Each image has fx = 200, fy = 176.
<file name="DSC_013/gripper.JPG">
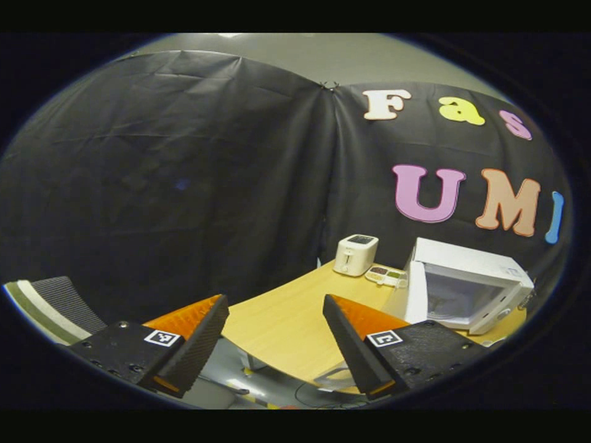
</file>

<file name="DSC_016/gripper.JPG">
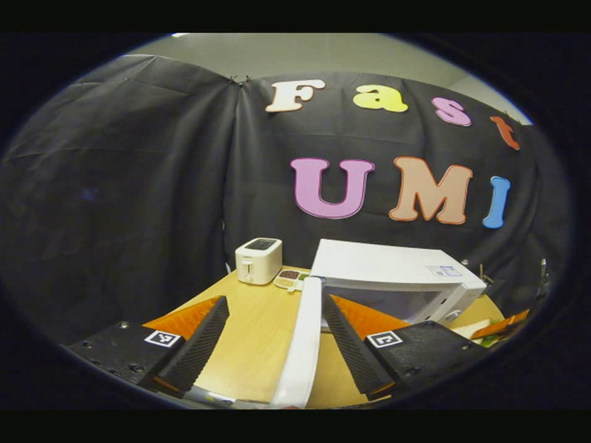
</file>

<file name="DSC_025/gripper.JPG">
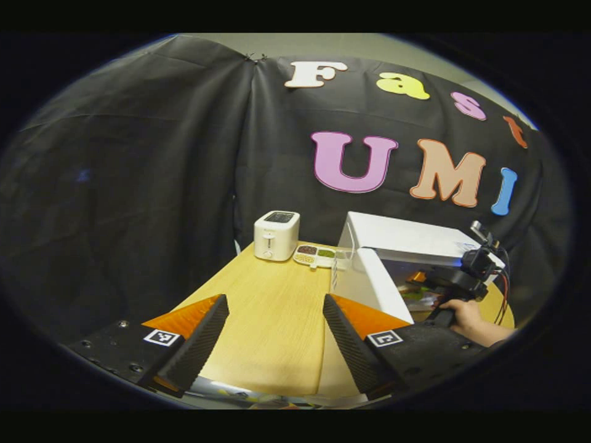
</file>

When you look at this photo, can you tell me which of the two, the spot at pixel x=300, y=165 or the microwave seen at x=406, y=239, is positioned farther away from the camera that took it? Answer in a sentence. I think the spot at pixel x=300, y=165.
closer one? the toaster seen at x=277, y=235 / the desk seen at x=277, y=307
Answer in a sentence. That would be the desk.
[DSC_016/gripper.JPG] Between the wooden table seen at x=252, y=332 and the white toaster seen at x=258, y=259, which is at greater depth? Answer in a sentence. The white toaster is the more distant one.
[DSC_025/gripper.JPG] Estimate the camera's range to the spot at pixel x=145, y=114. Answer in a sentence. It's about 34.7 centimeters away.
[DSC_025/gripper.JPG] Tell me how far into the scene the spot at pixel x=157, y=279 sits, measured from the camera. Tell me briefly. Close to 52.0 centimeters.
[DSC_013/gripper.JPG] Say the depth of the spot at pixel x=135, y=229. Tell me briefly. Roughly 45.6 centimeters.
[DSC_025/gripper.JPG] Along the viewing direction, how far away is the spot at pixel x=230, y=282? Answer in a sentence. Its depth is about 48.2 centimeters.
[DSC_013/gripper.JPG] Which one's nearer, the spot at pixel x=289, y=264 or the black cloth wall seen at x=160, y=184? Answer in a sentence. The nearer one is the black cloth wall seen at x=160, y=184.
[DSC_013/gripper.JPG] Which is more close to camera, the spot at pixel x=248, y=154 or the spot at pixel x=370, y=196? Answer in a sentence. The closer one is the spot at pixel x=248, y=154.
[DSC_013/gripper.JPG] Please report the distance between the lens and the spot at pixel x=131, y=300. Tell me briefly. About 45.7 centimeters from the camera.
